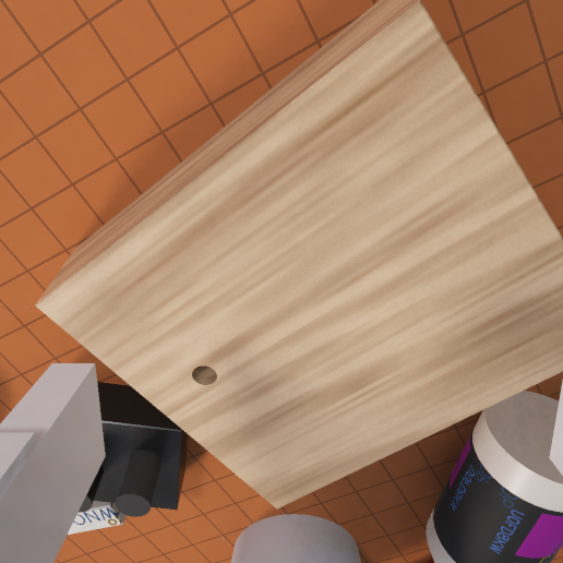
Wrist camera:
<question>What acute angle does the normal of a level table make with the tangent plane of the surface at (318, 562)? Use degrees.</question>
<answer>6</answer>
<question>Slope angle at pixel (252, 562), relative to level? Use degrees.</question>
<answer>84</answer>
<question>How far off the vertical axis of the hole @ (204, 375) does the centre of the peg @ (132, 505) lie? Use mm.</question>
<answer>76</answer>
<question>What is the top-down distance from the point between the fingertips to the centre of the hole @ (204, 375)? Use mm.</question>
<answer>65</answer>
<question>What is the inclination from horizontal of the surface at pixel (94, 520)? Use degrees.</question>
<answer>0</answer>
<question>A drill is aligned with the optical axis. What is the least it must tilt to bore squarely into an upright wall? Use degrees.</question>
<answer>58</answer>
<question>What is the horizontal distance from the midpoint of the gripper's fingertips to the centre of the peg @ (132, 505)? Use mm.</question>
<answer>140</answer>
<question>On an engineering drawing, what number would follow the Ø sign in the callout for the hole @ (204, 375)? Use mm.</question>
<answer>9</answer>
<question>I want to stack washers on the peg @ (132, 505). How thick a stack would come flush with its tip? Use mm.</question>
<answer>24</answer>
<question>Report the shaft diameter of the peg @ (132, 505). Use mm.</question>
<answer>15</answer>
